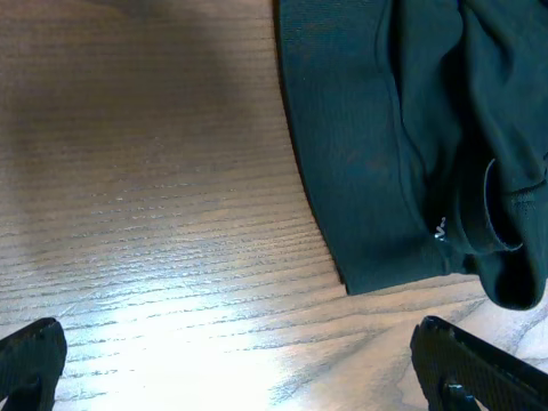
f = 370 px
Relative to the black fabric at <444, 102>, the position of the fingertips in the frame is lower.
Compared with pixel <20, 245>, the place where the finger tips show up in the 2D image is lower.
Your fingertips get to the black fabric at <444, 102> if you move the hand 11.6 cm to the right, 3.3 cm up and 14.3 cm forward.
